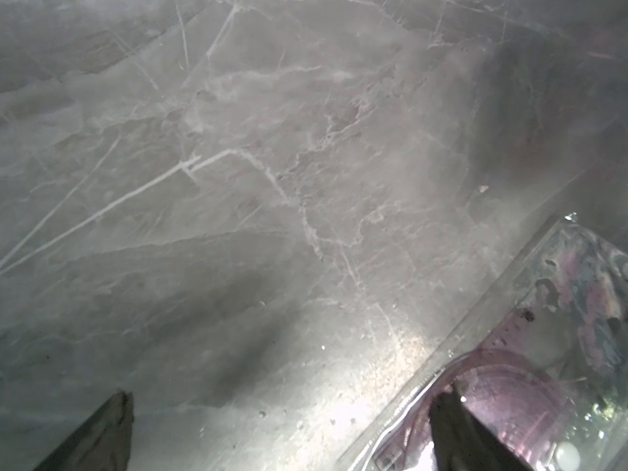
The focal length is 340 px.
more distant: the spot at (168, 410) or the spot at (257, 28): The spot at (257, 28).
the spot at (75, 101) depth (from camera): 13.3 cm.
the spot at (453, 378) camera depth: 17.0 cm.
